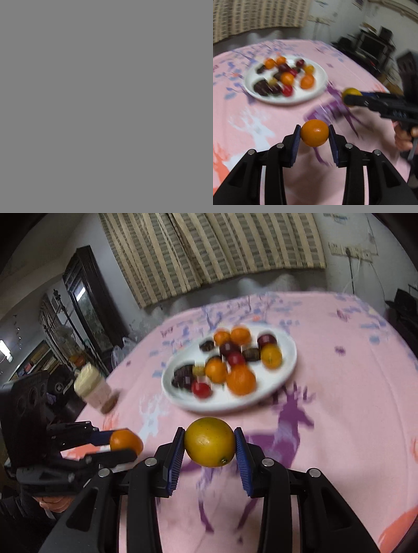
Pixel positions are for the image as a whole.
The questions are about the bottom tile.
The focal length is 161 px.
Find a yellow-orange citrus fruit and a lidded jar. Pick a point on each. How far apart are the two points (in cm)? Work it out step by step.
Yellow-orange citrus fruit: pixel (209, 441), depth ≈ 10.1 cm
Lidded jar: pixel (91, 391), depth ≈ 30.7 cm
Difference across the image ≈ 28.3 cm
Depth difference = 30.7 - 10.1 = 20.6 cm
Straight-line distance = √(difference across the image² + depth difference²) = √(28.3² + 20.6²) = 35.0 cm
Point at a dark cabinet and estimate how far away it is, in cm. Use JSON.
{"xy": [86, 299], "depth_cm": 107.6}
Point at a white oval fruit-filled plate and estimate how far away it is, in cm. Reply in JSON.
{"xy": [286, 375], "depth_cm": 19.7}
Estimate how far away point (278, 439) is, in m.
0.17
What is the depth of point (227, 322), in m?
0.45
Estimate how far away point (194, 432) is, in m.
0.11
